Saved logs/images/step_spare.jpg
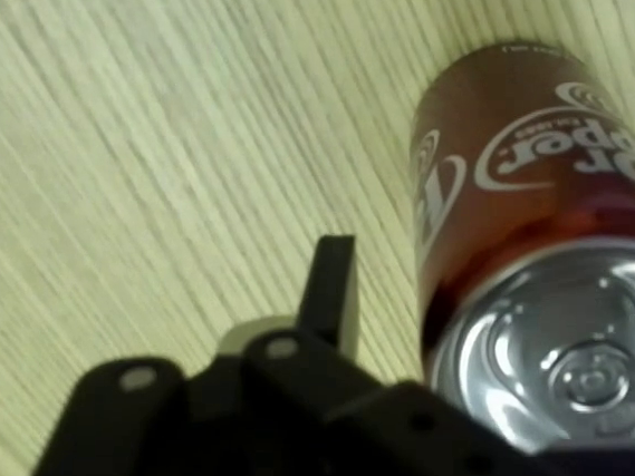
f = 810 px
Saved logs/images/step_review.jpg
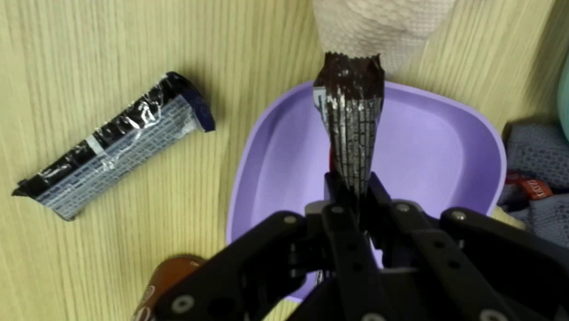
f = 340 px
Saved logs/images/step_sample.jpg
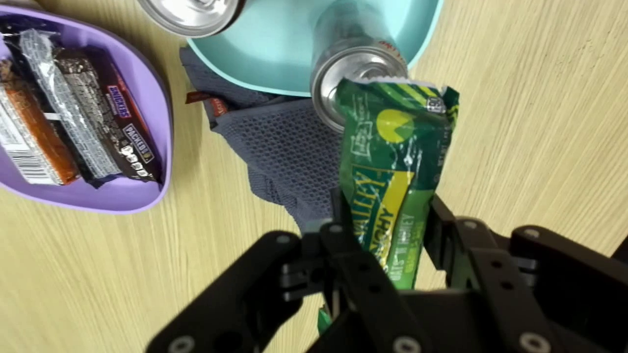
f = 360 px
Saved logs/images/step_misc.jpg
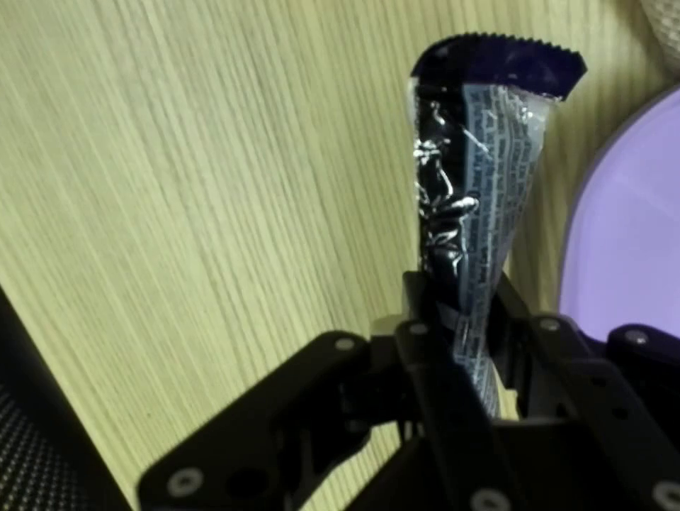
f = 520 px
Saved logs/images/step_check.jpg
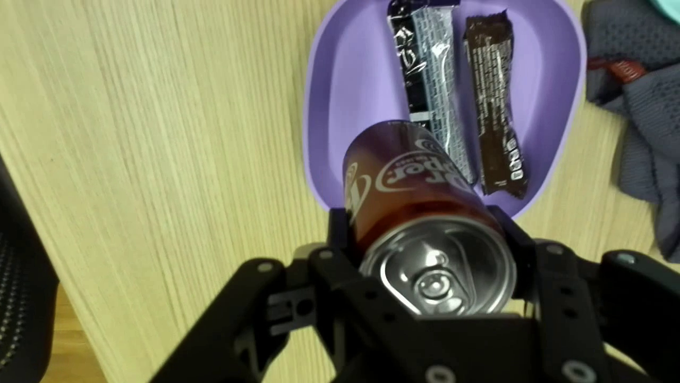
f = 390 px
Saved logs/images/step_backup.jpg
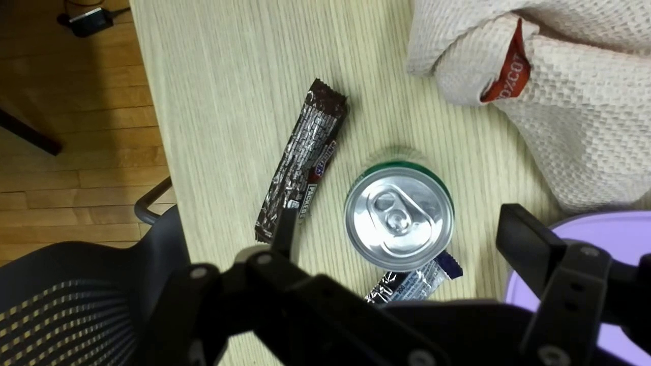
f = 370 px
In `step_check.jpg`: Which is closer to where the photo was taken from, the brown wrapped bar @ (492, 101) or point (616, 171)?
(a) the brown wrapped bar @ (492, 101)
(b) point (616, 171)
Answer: (a)
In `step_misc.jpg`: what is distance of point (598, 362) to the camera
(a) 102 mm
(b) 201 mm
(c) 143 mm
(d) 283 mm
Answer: (a)
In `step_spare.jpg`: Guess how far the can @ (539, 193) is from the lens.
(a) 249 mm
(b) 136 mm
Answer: (b)
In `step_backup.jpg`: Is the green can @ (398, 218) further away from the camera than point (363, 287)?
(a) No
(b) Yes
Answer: (a)
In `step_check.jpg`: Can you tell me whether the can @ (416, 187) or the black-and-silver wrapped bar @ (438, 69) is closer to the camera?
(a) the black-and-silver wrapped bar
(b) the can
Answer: (b)
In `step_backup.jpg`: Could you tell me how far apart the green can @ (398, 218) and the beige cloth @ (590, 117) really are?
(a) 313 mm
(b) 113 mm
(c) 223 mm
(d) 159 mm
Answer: (b)
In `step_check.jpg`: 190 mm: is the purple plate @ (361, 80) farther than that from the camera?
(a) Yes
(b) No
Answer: (a)
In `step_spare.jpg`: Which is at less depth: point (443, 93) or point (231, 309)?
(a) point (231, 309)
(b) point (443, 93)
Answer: (b)
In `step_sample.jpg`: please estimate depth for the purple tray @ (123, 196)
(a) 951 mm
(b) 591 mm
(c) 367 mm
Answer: (c)
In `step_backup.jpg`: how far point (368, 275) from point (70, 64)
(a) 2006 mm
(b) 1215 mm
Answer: (b)
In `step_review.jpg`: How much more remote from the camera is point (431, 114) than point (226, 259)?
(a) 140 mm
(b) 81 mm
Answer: (a)
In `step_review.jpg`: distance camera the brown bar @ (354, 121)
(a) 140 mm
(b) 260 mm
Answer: (a)
